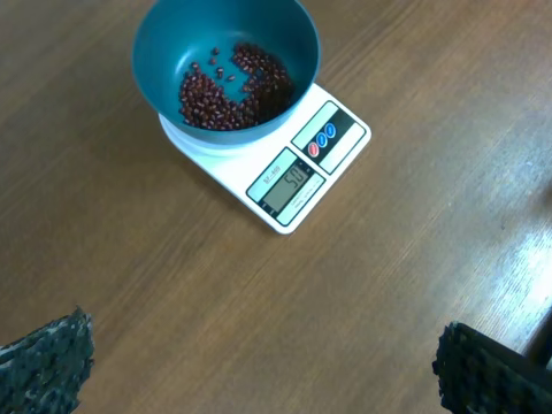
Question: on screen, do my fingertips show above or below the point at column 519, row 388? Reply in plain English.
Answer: In the image, the fingertips are above the point at column 519, row 388.

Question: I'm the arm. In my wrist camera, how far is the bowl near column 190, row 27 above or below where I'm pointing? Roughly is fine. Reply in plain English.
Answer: Move 71 mm up.

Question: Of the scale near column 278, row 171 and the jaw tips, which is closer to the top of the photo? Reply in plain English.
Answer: The scale near column 278, row 171 is nearer the top of the photo than the jaw tips.

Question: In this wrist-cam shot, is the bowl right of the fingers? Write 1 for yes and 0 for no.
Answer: 0

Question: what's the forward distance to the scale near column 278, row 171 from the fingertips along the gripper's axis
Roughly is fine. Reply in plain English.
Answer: About 297 mm, forward only.

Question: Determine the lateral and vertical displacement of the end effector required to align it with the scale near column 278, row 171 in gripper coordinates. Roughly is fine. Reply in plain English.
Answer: Go 8 mm right and 66 mm down.

